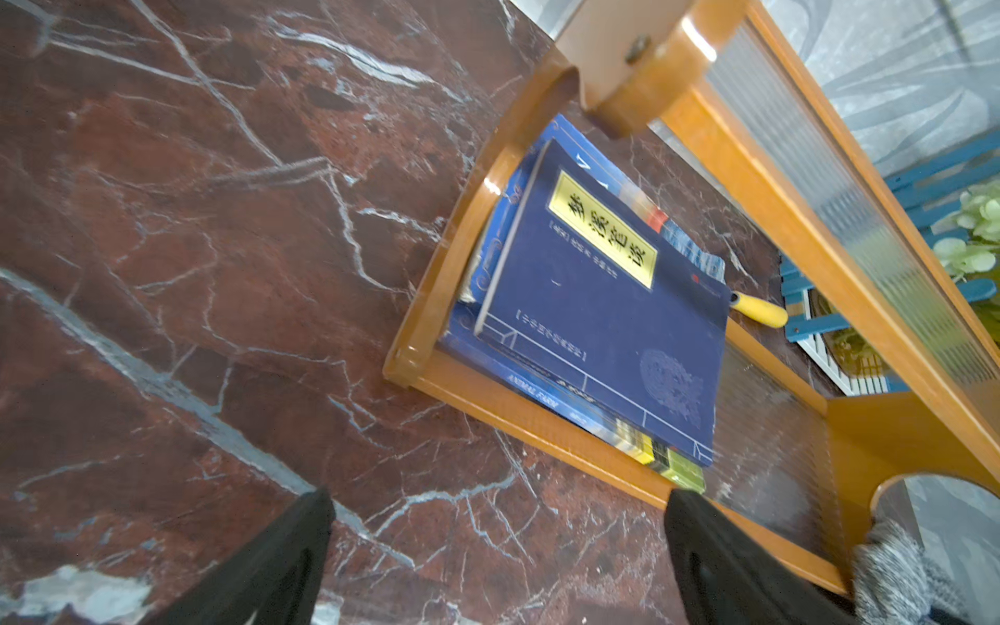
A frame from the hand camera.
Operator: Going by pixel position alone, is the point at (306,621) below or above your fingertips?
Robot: below
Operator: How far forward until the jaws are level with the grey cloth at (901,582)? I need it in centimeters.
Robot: 11.1
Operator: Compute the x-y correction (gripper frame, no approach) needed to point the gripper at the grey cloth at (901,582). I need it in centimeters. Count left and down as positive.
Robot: [-35.6, 25.1]
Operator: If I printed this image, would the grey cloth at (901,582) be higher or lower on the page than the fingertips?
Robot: lower
